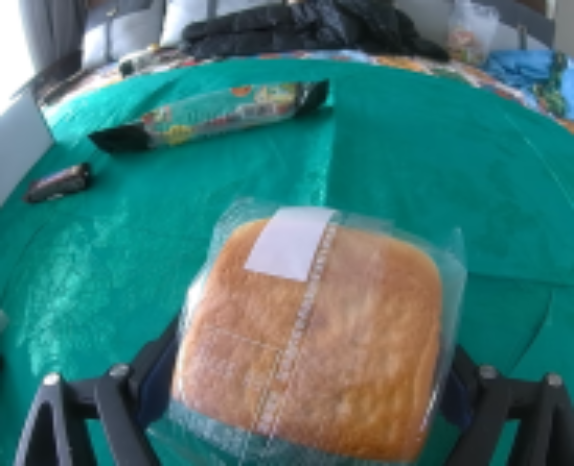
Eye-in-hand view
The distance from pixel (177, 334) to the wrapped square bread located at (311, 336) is 5.0 cm.
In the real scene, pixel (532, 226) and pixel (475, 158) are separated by 7.7 cm, point to point.
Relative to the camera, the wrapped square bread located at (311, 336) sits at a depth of 6.9 cm.
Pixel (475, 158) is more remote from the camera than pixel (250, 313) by 10.5 cm.
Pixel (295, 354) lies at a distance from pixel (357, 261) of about 3.3 cm.
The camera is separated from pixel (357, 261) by 7.9 cm.
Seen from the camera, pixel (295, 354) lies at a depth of 6.6 cm.
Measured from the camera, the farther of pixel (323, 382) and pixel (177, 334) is pixel (177, 334).
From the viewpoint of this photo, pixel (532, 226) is 13.3 cm away.
